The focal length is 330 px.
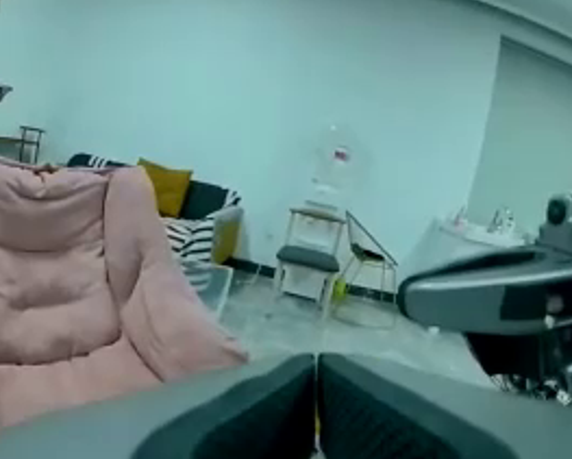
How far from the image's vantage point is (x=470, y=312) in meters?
0.166

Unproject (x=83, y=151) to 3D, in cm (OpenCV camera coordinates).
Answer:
(-184.0, -67.1, 267.6)

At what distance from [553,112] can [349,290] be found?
2.475 metres

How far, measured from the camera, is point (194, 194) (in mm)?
2571

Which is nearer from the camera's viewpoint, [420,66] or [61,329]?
[61,329]

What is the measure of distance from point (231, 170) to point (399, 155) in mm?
1351

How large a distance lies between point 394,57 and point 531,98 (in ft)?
4.371

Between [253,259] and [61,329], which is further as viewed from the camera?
[253,259]

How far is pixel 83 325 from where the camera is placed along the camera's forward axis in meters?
0.789

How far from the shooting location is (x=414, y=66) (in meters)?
2.305

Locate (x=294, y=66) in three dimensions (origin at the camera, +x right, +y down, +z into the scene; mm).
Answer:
(57, -1296, 2402)

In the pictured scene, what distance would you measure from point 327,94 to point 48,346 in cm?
236.2

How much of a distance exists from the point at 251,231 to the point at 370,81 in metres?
1.553

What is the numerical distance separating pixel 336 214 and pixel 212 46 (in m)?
1.710

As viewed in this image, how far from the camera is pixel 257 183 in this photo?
259.7cm

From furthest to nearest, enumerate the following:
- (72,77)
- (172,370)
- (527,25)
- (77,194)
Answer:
(72,77) → (527,25) → (77,194) → (172,370)

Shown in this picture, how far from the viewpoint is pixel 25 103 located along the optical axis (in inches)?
102.03

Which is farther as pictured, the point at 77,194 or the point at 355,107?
the point at 355,107

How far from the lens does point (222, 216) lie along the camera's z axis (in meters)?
2.091

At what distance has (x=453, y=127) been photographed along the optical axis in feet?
7.743

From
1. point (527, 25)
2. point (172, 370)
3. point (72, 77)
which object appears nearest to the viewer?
point (172, 370)

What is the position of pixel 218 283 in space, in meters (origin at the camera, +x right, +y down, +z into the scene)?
(-0.407, 0.331, 1.970)

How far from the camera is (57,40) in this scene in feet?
8.215
